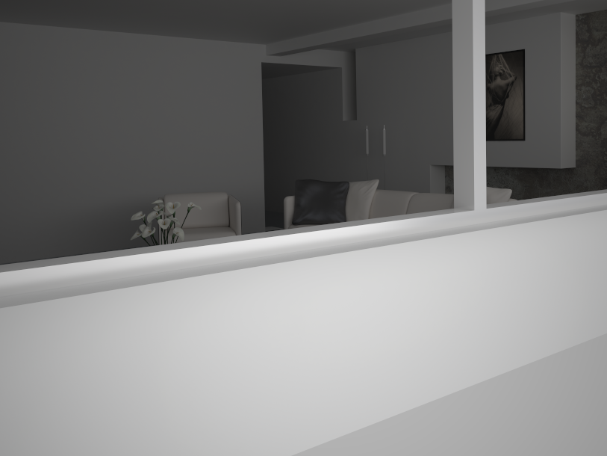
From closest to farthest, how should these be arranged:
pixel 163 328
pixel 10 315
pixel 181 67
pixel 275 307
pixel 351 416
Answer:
pixel 10 315 < pixel 163 328 < pixel 275 307 < pixel 351 416 < pixel 181 67

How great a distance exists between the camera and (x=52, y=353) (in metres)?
2.08

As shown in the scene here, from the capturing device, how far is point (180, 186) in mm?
8134

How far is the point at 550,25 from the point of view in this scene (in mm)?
6690

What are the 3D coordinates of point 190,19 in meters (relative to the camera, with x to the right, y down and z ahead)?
(-1.18, -2.17, 6.76)

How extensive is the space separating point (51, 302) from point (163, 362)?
44cm

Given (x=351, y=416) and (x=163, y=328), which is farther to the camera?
(x=351, y=416)

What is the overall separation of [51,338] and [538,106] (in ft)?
20.0

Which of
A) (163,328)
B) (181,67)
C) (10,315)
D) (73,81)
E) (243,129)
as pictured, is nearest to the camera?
(10,315)

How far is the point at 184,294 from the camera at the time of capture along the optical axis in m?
2.33

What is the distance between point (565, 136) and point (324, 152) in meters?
4.03

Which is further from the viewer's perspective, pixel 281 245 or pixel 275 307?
pixel 275 307

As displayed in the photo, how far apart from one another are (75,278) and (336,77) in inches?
324

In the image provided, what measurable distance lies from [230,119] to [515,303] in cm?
567

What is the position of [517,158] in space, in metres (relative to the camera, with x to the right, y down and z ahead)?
(2.39, -0.77, 7.22)

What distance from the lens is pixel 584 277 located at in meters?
3.88

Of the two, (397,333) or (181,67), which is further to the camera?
(181,67)

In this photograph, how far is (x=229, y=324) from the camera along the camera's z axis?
8.03ft

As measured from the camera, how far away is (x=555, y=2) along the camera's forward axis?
539cm

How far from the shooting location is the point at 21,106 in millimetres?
6961

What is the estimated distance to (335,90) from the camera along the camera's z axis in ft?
31.6

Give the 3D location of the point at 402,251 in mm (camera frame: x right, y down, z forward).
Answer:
(445, 104, 2949)

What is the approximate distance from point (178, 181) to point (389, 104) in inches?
117
